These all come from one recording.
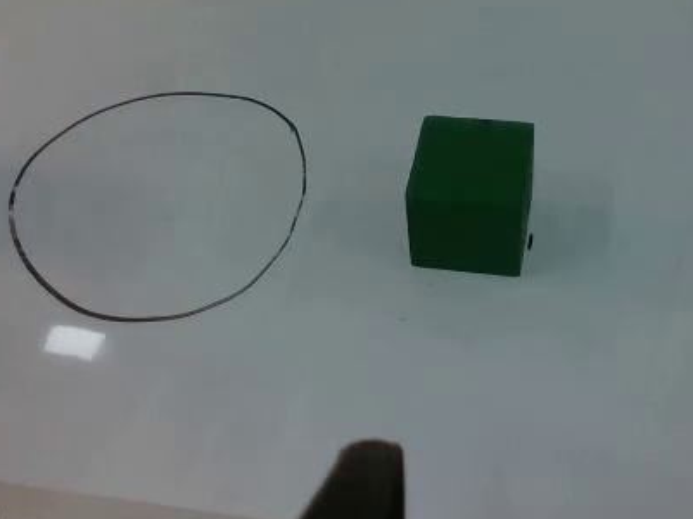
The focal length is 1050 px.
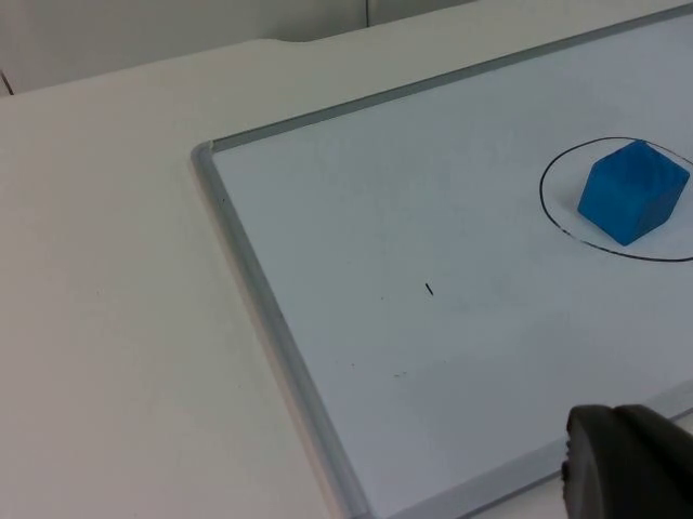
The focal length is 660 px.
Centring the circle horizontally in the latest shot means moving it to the left.
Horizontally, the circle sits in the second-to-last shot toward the left.
